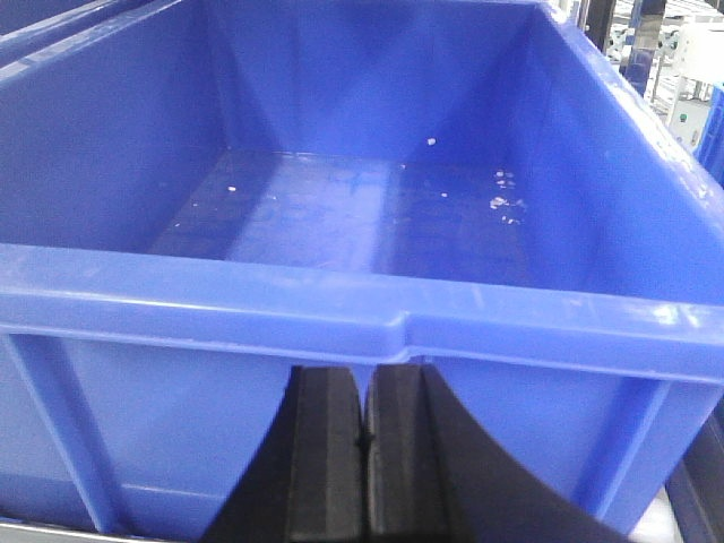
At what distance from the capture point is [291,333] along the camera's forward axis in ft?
0.50

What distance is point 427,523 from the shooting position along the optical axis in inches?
2.72

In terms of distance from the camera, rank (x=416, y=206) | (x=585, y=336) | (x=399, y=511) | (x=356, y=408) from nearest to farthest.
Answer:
(x=399, y=511)
(x=356, y=408)
(x=585, y=336)
(x=416, y=206)

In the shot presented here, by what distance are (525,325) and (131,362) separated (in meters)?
0.12

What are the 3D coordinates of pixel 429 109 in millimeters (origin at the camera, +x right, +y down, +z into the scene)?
(71, -147, 581)

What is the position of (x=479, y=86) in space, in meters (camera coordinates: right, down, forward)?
(0.118, -0.164, 0.563)

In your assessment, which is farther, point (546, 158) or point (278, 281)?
point (546, 158)

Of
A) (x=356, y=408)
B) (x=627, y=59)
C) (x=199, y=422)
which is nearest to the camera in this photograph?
(x=356, y=408)

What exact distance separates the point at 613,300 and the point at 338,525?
0.388 ft

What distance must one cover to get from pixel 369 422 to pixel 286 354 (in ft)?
0.23

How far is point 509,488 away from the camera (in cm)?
7.2

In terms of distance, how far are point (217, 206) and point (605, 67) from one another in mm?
342

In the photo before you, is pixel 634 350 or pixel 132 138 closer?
pixel 634 350

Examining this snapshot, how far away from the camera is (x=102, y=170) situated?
0.39 m

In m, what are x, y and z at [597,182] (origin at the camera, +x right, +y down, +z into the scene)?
(0.129, -0.037, 0.308)

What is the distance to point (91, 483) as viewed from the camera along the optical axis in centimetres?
23.2

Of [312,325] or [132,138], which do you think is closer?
[312,325]

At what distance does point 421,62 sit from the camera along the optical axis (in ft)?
1.83

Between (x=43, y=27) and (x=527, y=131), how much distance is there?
0.38 metres

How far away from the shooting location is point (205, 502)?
0.24 metres

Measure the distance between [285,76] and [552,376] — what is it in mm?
485

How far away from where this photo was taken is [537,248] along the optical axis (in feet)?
1.41

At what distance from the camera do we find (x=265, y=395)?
184 mm
